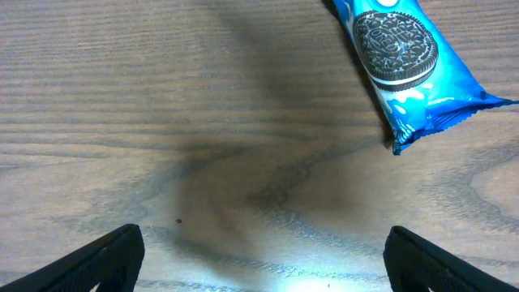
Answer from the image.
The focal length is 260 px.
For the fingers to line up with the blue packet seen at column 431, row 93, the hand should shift 84 mm to the right.
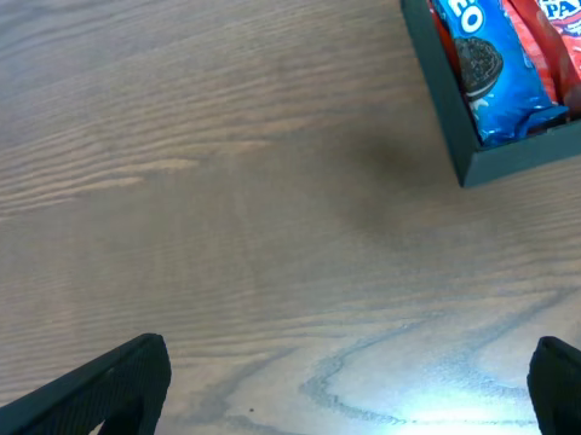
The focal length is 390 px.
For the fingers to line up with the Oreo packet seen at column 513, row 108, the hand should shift 99 mm to the right.
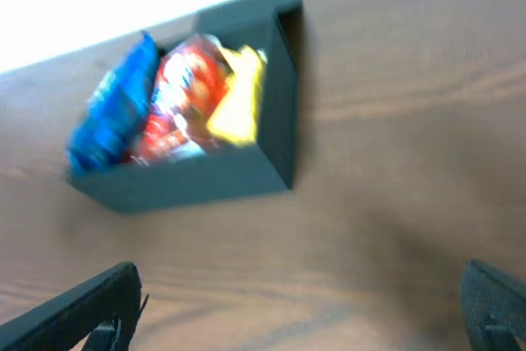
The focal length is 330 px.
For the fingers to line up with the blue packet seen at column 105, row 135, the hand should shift 174 mm to the left.
